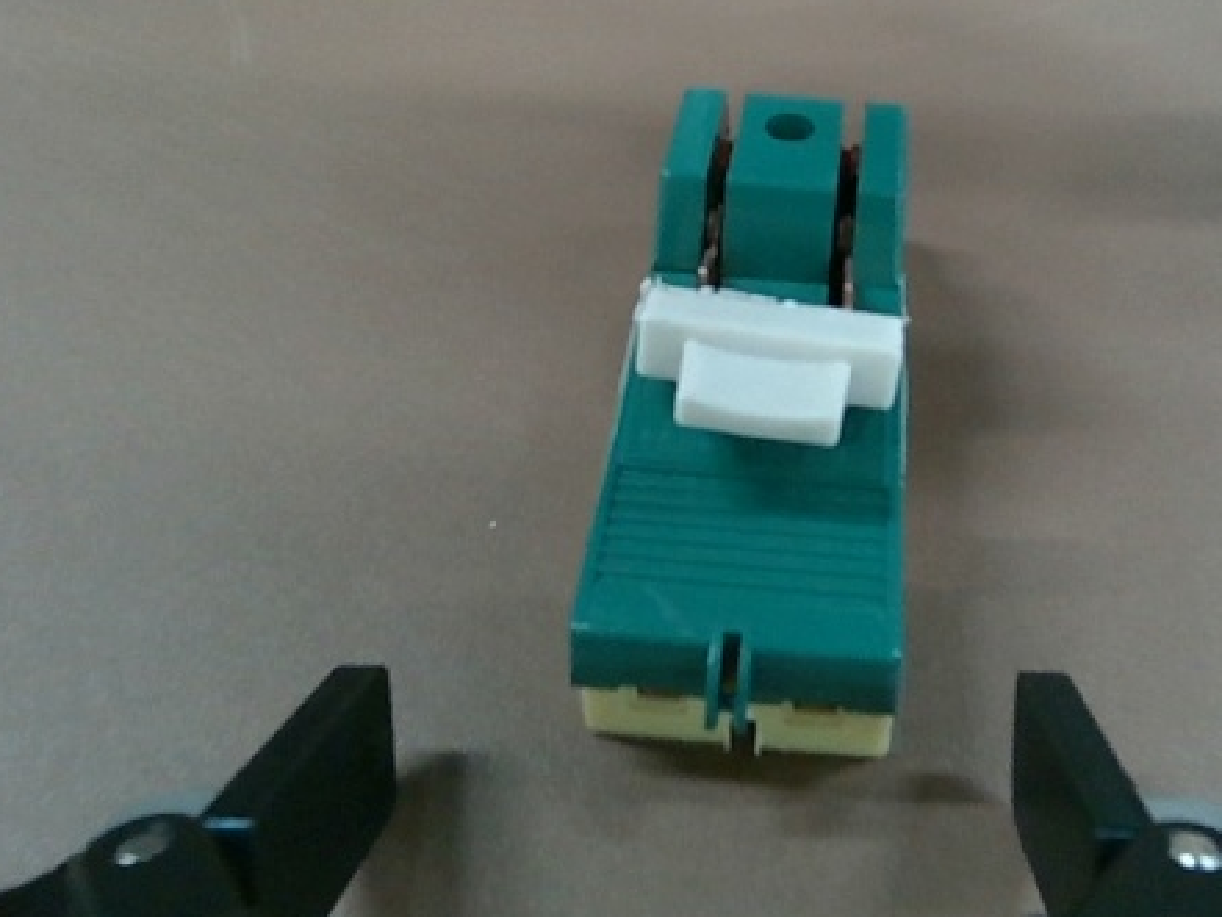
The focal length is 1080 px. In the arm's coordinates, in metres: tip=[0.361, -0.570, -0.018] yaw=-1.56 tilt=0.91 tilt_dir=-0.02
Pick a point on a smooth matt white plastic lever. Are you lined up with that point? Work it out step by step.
Smooth matt white plastic lever: at (768, 358)
Going straight down, the gripper lands at: (703, 733)
Error right in the picture ≈ 0.008 m
Error up in the picture ≈ 0.033 m
Picture right, in the arm's axes = (cos(yaw), sin(yaw)) = (cos(-1.56), sin(-1.56)) = (0.011, -1.000)
Picture up, in the arm's axes = (-sin(yaw), cos(yaw)) = (1.000, 0.011)
Move = error right × picture right + error up × picture up = 0.008 × (0.011, -1.000) + 0.033 × (1.000, 0.011) = (0.033, -0.008) m
Target = tip + move = (0.361, -0.570) + (0.033, -0.008) = (0.394, -0.578) m
Distance to move = √(0.033² + (-0.008)²) = 0.034 m
Lined up (within 0.02 m)? 0.034 ≥ 0.02, so no
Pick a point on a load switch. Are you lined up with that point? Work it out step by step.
Load switch: at (749, 486)
Going straight down, the gripper lands at: (703, 733)
Error right in the picture ≈ 0.006 m
Error up in the picture ≈ 0.020 m
Picture right, in the arm's axes = (cos(yaw), sin(yaw)) = (cos(-1.56), sin(-1.56)) = (0.011, -1.000)
Picture up, in the arm's axes = (-sin(yaw), cos(yaw)) = (1.000, 0.011)
Move = error right × picture right + error up × picture up = 0.006 × (0.011, -1.000) + 0.020 × (1.000, 0.011) = (0.020, -0.006) m
Target = tip + move = (0.361, -0.570) + (0.020, -0.006) = (0.381, -0.576) m
Distance to move = √(0.020² + (-0.006)²) = 0.021 m
Lined up (within 0.02 m)? 0.021 ≥ 0.02, so no
